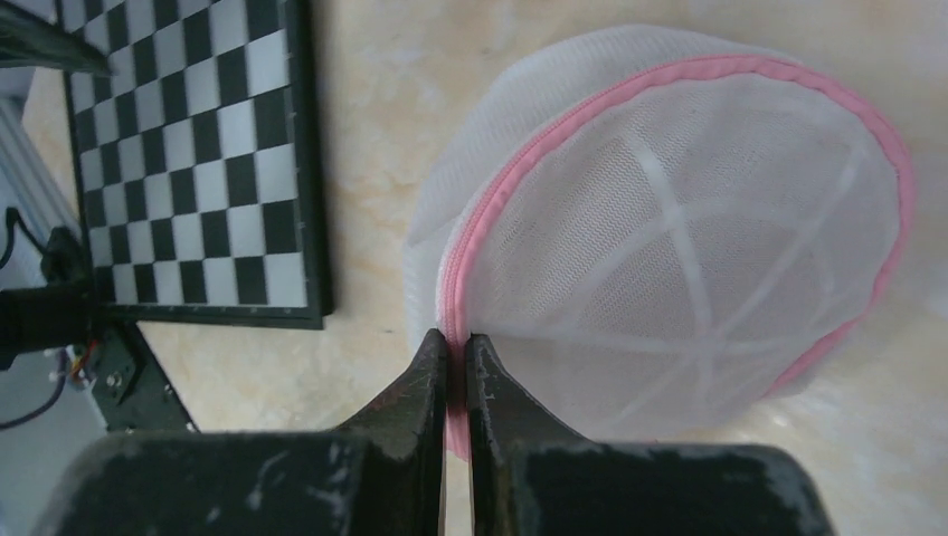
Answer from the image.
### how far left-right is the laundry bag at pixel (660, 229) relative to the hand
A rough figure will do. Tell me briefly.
Close to 6 centimeters right.

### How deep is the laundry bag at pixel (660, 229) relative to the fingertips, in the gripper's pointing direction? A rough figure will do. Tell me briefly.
Approximately 2 centimeters.

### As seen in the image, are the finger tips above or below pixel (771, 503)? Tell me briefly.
The finger tips appear above pixel (771, 503) in the image.

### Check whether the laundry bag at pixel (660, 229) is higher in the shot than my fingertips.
Yes.

